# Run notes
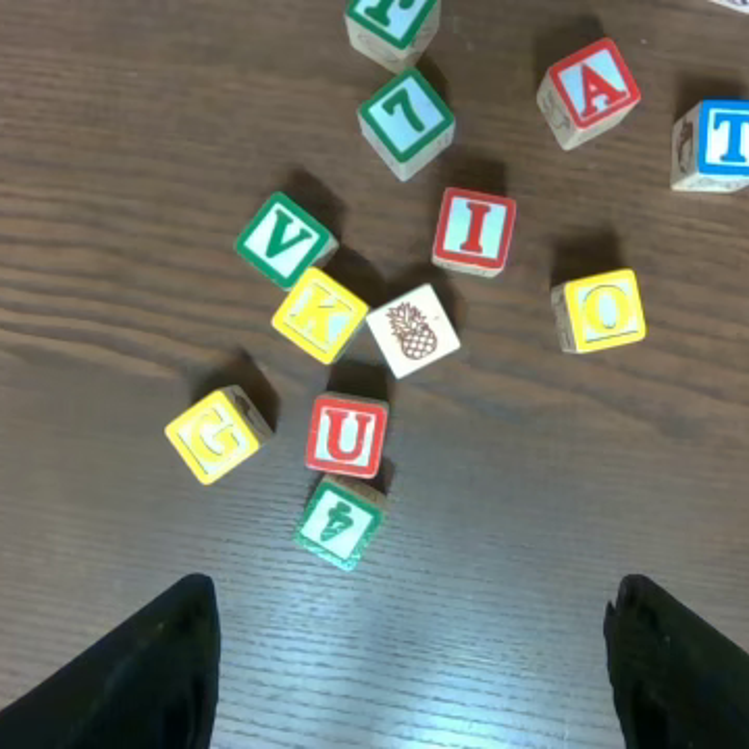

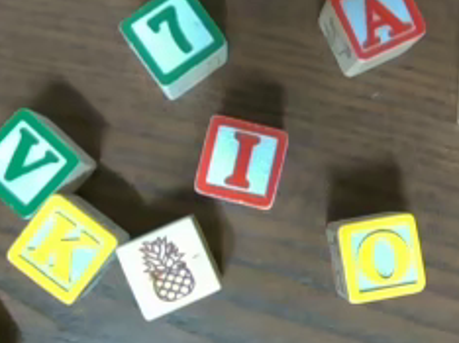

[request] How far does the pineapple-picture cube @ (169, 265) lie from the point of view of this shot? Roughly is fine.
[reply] ~23 cm
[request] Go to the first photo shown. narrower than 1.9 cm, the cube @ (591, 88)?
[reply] no
